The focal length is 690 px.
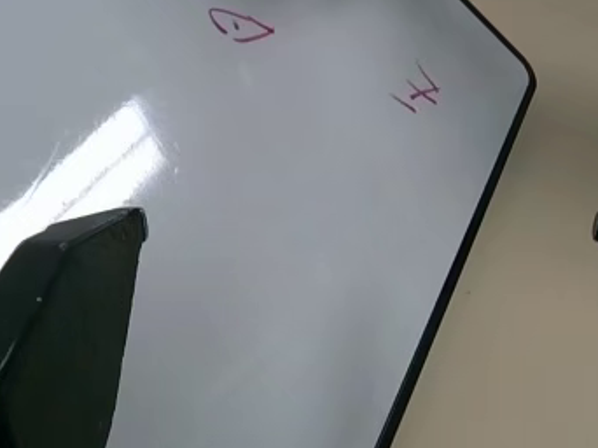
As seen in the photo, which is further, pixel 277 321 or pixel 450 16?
pixel 450 16

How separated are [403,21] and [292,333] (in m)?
0.16

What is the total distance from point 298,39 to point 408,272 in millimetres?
95

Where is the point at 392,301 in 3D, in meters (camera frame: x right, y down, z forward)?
(0.031, 0.026, 0.230)

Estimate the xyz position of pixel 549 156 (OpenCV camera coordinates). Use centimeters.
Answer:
(11.2, -3.0, 30.3)

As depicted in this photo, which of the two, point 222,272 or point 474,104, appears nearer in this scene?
point 222,272

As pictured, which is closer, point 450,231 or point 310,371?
point 310,371

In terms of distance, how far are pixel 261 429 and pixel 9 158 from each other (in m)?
0.10

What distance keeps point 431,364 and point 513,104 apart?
0.465 ft

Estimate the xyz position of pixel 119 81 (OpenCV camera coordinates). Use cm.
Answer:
(-5.4, -4.3, 20.6)

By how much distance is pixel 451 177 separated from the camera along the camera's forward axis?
27.0 cm

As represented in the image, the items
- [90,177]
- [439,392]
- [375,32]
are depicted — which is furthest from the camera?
[375,32]

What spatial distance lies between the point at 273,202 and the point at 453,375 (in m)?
0.08

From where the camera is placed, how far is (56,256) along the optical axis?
0.249 ft

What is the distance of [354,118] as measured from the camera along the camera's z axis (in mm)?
253

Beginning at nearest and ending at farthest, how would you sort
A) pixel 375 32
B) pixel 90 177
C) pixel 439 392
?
1. pixel 90 177
2. pixel 439 392
3. pixel 375 32

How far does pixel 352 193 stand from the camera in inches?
9.39

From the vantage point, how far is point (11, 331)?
2.59 inches

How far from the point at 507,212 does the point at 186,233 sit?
0.14 metres

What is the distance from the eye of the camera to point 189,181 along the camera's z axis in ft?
0.68

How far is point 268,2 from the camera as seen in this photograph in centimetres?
25.2

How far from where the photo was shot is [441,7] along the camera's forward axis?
313 millimetres

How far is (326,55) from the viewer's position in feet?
0.85
